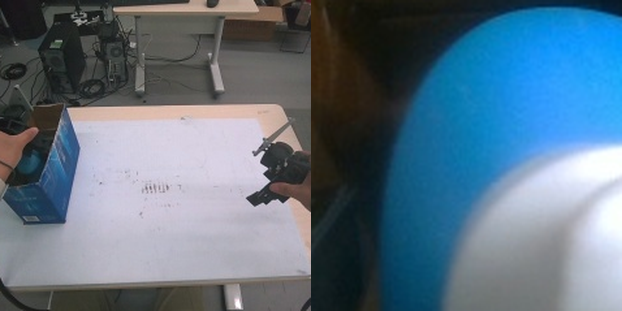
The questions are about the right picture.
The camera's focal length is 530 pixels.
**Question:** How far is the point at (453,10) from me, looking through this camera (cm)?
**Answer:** About 20.8 centimeters.

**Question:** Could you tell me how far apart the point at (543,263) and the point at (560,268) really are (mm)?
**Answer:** About 2 millimeters.

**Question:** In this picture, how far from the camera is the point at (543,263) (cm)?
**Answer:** About 6.1 centimeters.

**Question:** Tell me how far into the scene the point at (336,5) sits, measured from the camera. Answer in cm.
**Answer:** About 13.8 centimeters.

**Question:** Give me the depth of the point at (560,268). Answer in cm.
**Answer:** About 6.0 centimeters.

